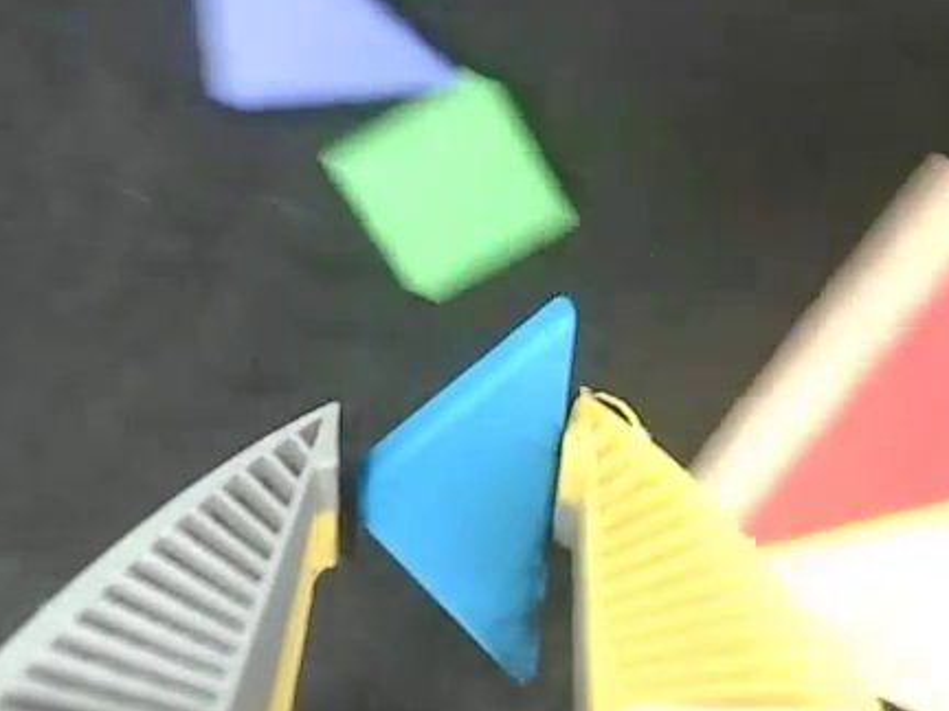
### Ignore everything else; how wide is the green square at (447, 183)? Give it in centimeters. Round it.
4 centimeters.

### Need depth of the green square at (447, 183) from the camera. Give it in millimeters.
208 millimeters.

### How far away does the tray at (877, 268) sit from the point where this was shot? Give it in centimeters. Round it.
22 centimeters.

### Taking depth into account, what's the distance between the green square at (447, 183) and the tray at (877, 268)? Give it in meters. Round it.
0.10 meters.

